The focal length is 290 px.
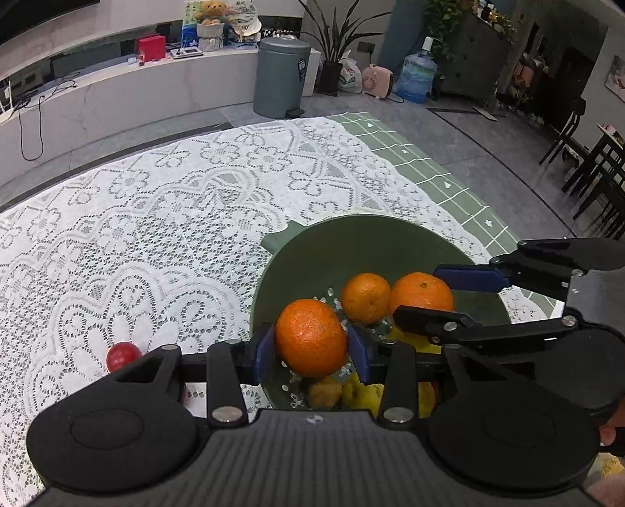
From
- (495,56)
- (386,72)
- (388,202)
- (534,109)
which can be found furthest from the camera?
(534,109)

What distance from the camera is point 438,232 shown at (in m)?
0.359

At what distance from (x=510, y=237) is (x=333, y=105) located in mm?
1475

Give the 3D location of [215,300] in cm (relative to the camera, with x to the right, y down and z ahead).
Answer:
(-8.7, 3.5, 24.6)

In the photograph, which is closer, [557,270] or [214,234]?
[557,270]

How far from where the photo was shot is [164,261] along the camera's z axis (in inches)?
10.21

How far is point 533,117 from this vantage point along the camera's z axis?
328.6 cm

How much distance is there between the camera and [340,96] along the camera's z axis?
5.528 feet

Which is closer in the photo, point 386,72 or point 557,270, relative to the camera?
point 557,270

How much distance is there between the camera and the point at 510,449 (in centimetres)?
4.0

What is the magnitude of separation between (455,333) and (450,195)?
361mm

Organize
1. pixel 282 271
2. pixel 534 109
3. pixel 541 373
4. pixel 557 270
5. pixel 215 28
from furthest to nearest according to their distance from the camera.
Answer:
pixel 534 109
pixel 215 28
pixel 282 271
pixel 557 270
pixel 541 373

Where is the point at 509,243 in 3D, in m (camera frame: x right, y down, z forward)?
(0.307, -0.027, 0.385)

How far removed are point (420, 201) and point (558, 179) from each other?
2.706 m

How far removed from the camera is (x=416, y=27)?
5.586 ft

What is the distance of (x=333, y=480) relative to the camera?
0.137 ft

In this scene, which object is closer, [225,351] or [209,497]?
[209,497]

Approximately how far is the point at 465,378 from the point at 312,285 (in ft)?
0.566

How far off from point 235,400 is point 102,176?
0.405 metres

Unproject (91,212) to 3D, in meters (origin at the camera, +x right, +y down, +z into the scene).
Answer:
(-0.273, -0.060, 0.277)

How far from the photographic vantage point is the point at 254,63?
1.219m

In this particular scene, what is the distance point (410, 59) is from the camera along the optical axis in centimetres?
173.9

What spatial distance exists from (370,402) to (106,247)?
292 millimetres
